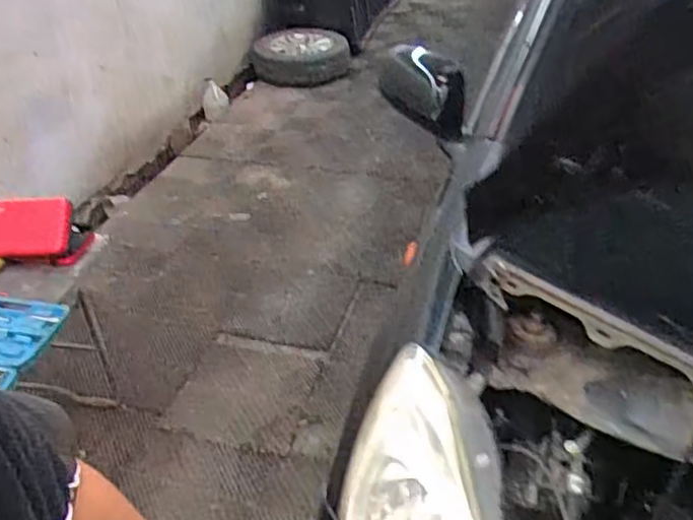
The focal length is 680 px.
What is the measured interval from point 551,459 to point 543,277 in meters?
0.278

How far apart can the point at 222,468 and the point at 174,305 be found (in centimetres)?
80.9

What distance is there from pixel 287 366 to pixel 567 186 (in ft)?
4.952

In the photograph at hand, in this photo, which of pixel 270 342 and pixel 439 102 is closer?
pixel 439 102

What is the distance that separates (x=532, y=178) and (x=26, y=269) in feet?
4.375

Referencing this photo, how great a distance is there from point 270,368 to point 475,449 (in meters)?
1.391

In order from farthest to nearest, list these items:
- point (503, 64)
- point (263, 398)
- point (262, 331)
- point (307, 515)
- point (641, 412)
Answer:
point (262, 331) > point (263, 398) > point (307, 515) > point (503, 64) > point (641, 412)

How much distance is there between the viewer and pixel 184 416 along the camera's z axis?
6.668ft

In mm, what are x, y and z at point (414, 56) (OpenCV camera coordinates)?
(158, -474, 1597)

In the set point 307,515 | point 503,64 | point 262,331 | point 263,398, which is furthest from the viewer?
point 262,331

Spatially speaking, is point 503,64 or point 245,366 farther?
point 245,366

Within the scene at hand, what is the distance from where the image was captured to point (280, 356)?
89.91 inches

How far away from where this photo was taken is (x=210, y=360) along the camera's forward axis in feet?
7.664

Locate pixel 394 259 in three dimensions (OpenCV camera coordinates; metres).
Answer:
(0.178, -0.002, 2.569)

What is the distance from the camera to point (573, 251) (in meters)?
1.015

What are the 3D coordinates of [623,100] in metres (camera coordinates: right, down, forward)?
(0.292, -0.169, 0.732)

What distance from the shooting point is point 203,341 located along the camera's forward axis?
239.3 centimetres

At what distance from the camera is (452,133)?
155.5 cm

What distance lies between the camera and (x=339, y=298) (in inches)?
99.72

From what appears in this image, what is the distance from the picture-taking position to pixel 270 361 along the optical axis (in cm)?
226.2

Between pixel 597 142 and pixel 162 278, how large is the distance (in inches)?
84.50

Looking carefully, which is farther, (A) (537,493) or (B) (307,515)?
(B) (307,515)

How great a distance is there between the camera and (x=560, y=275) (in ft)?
3.525
